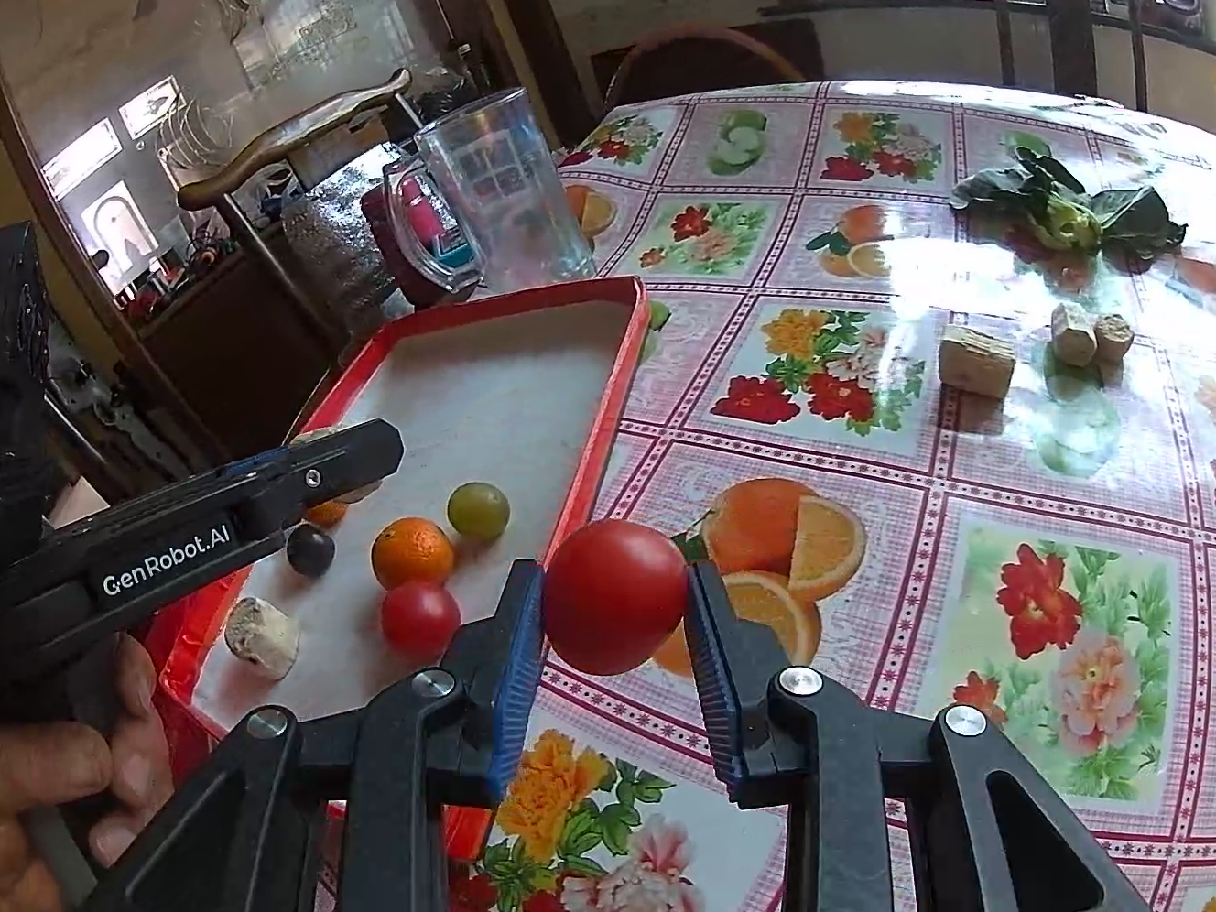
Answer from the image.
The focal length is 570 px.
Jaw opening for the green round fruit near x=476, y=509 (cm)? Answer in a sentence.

The green round fruit near x=476, y=509 measures 2.8 cm across.

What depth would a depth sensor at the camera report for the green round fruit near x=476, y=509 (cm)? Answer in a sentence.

In camera coordinates, the green round fruit near x=476, y=509 has a depth of 23.5 cm.

